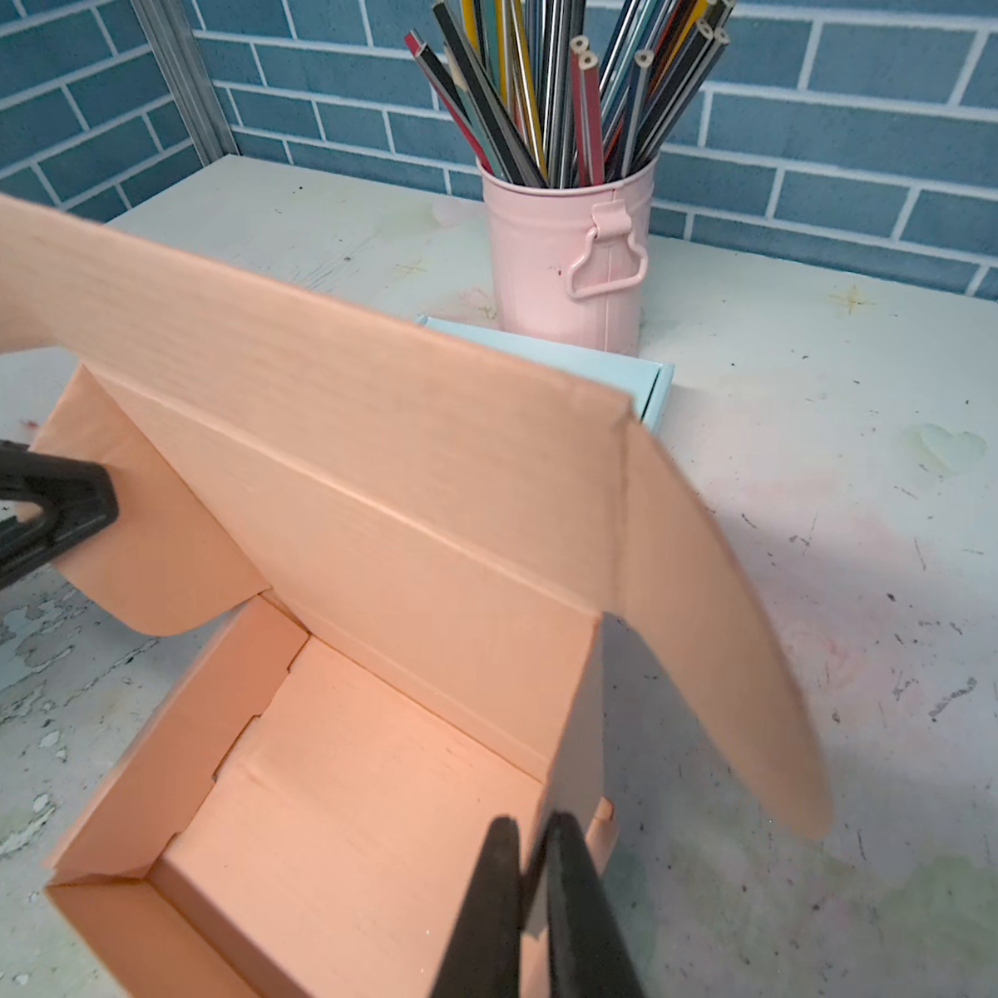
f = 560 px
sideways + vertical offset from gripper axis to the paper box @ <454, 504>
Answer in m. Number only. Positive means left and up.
[+0.010, +0.049]
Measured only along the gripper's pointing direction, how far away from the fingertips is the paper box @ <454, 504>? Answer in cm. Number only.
2.1
